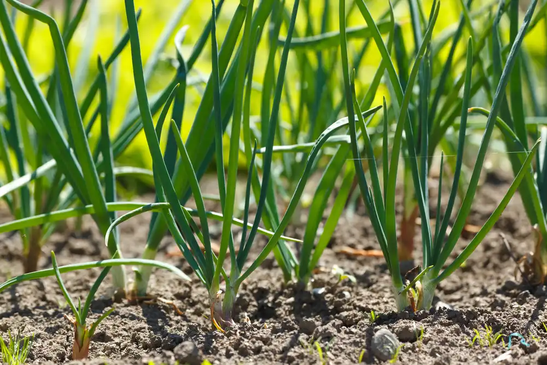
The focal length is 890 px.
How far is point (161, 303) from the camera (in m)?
1.09
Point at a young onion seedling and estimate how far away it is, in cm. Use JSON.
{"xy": [81, 313], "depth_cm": 93.0}
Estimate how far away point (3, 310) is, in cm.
109.5
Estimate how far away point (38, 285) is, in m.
1.19
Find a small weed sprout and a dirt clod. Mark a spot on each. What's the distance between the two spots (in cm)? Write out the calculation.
Small weed sprout: at (487, 337), depth ~ 91.8 cm
Dirt clod: at (384, 345), depth ~ 88.7 cm
Difference across the image ~ 10.9 cm
Depth difference = 91.8 - 88.7 = 3.1 cm
Total distance = sqrt(difference across the image**2 + depth difference**2) = sqrt(10.9**2 + 3.1**2) = 11.3 cm
